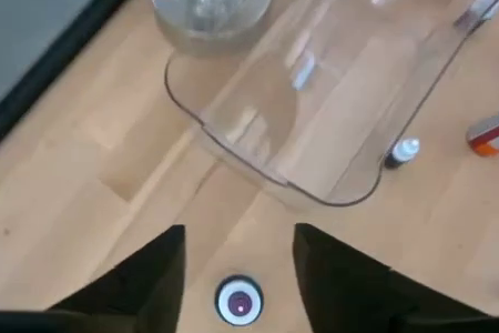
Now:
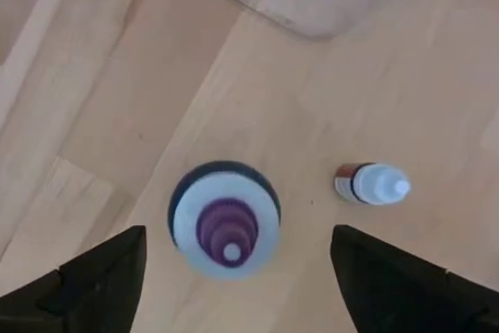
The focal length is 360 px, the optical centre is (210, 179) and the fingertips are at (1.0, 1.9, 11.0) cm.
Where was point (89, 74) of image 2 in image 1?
[174, 214]
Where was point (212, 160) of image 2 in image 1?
[233, 272]
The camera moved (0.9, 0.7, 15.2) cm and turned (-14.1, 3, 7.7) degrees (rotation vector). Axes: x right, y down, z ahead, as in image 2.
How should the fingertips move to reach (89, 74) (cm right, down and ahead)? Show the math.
Match in image 1: (174, 214)
Lens distortion: small
With the camera's turn undone = (174, 214) rotated by (14.1, -3, -7.7) degrees = (154, 131)
Shift in x = 154 - 89 = 65 px
Pixels from centre = 154 - 210 = -56 px
Depth = (focal length · move right - pixels from centre · move ahead) / shift = (360 · 0.9 - (-56) · 15.2) / 65 = (324 - (-851.2)) / 65 = 1175.2 / 65 = 18.1 cm
Right of the camera = (x - centre x) · depth / focal length = (89 - 210) · 18.1 / 360 = -6.1 cm
Down from the camera = (y - centre y) · depth / focal length = (74 - 179) · 18.1 / 360 = -5.3 cm
From the fingertips = (right, down, depth) - fingertips = (-6.1, -5.3, 18.1) - (1.0, 1.9, 11.0) = (-7.1, -7.2, 7.1) cm
Between the fingers? no
